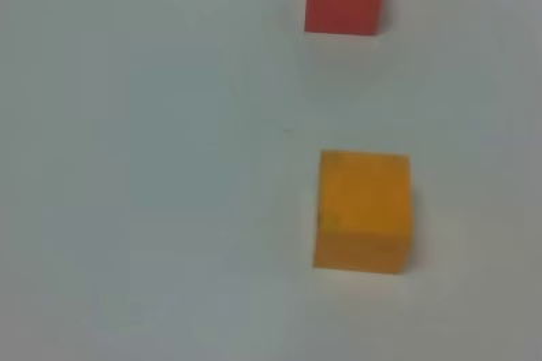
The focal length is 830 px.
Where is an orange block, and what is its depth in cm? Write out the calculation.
Pixel: (364, 192)
Endpoints: (362, 270), (369, 154)
Span in pixels = sqrt((369 - 362)^2 + (270 - 154)^2) = 116 px
Real span: about 5.2 cm
Depth = focal length * real span / span in pixels = 830 * 5.2 / 116 = 37.2 cm
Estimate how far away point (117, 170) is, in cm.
41.0
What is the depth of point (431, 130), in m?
0.426
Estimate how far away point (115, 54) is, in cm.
45.8
